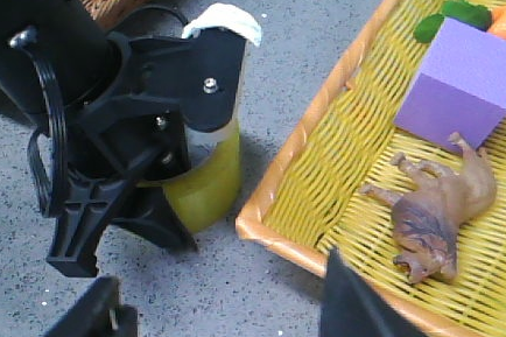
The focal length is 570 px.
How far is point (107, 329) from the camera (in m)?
0.092
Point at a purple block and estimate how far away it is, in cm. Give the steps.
Pixel: (466, 82)
Opposite edges: (438, 144), (489, 35)
Apparent size = sqrt((489 - 438)^2 + (144 - 35)^2) = 120 px
True size: about 8.1 cm
Distance = focal length * true size / apparent size = 570 * 8.1 / 120 = 38.5 cm
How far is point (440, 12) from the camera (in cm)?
47.2
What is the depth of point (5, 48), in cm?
25.1
